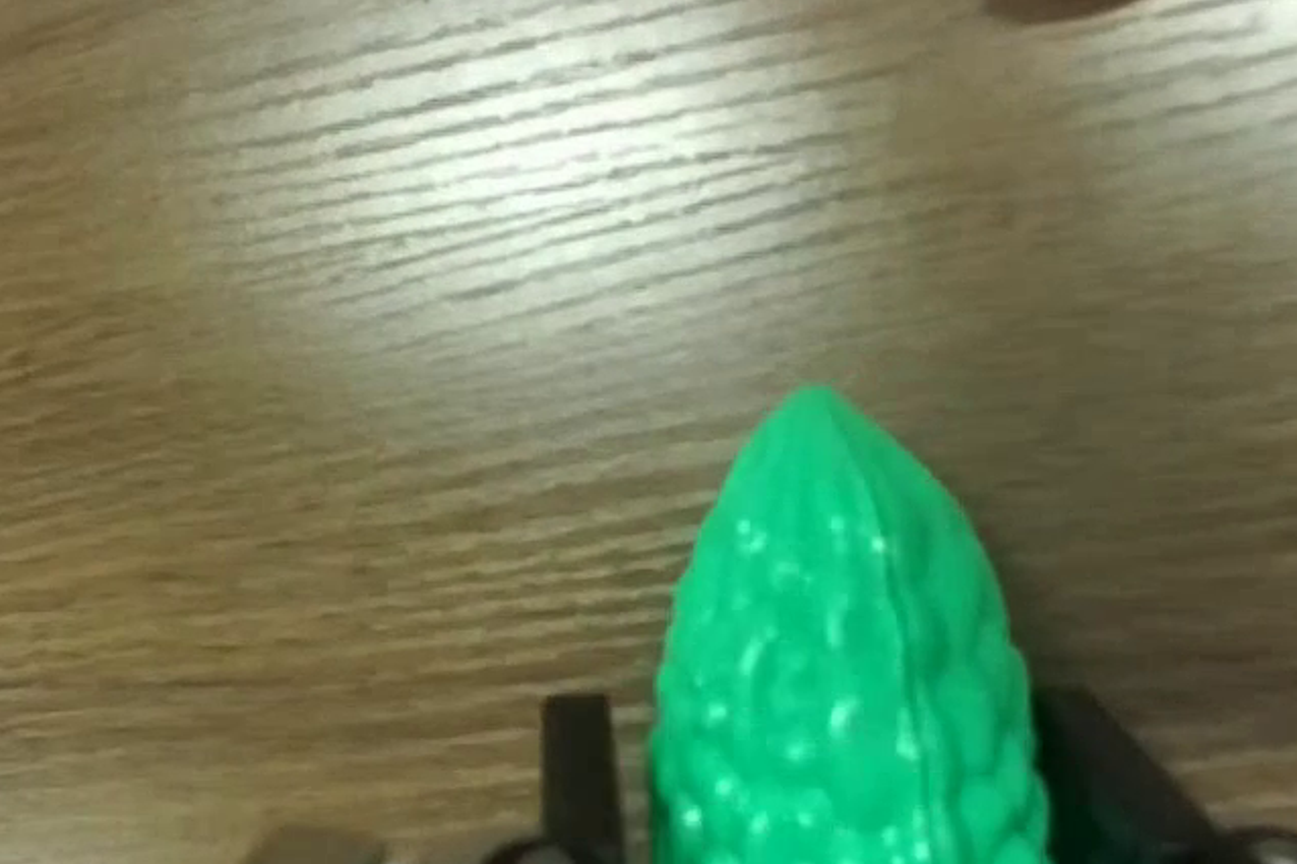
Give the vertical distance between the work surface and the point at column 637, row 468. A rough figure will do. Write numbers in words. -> Zero centimetres.
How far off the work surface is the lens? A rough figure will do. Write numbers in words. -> Eighteen centimetres.
